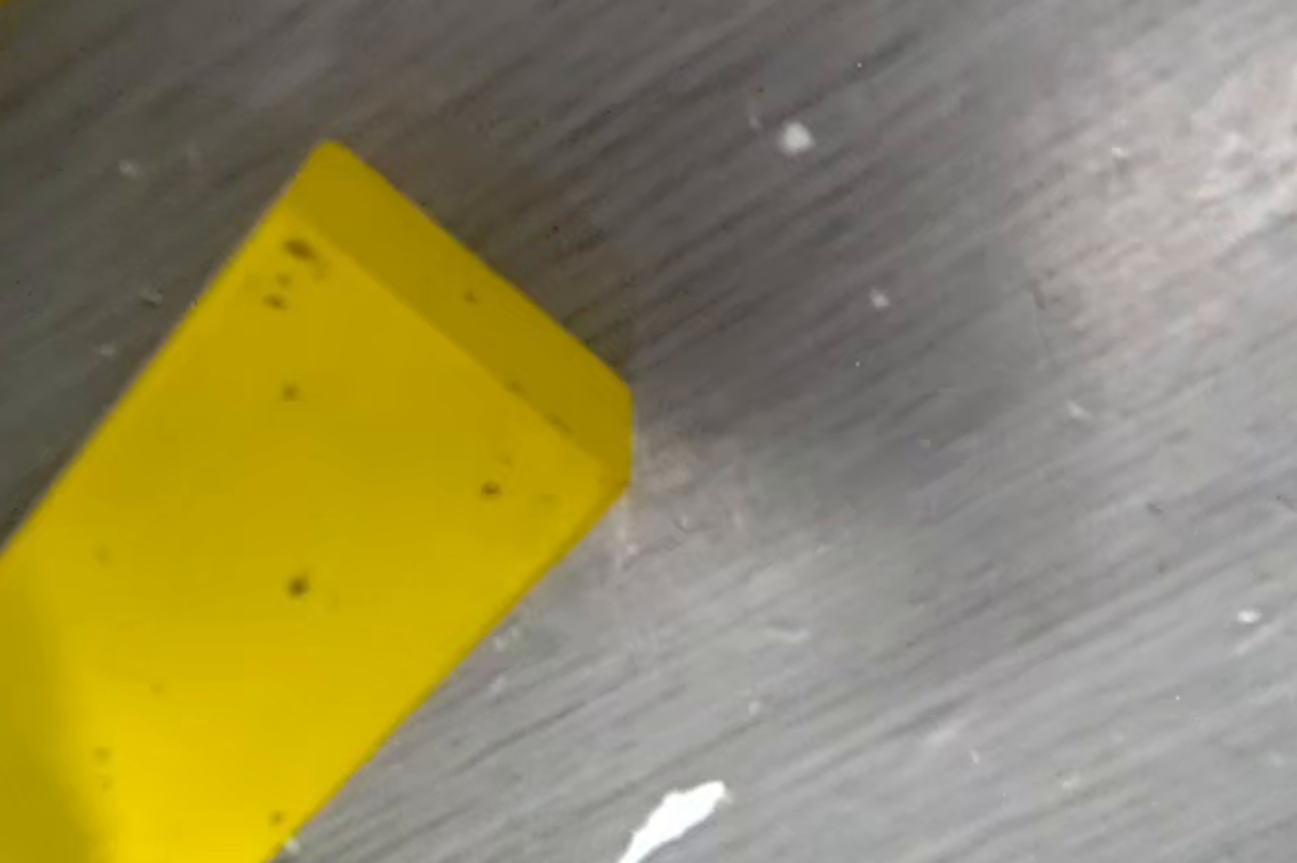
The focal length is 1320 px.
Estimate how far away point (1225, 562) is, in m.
0.11
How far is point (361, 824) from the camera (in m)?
0.12
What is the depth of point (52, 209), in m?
0.10
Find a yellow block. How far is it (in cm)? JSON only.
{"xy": [367, 446], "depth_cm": 8.9}
